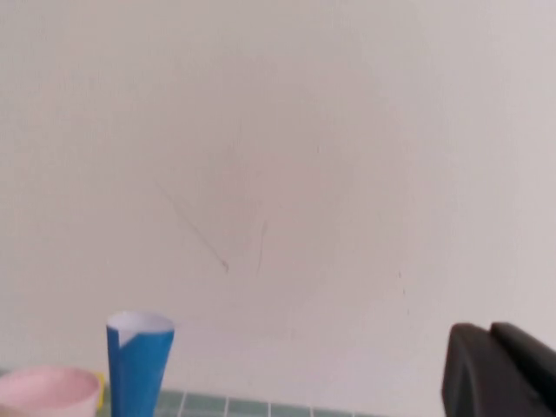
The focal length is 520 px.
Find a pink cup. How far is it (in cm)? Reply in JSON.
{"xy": [45, 391], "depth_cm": 44.8}
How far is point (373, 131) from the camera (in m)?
0.578
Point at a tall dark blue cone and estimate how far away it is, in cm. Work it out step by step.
Location: (140, 336)
Edges: (109, 364), (165, 364)
Size in pixels = 165 − 109 = 56 px
True size ≈ 4.9 cm
Distance from the camera = focal length × true size ÷ size in pixels = 520 × 4.9 ÷ 56 = 45.5 cm
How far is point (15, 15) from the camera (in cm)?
56.2
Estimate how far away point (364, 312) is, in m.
0.618
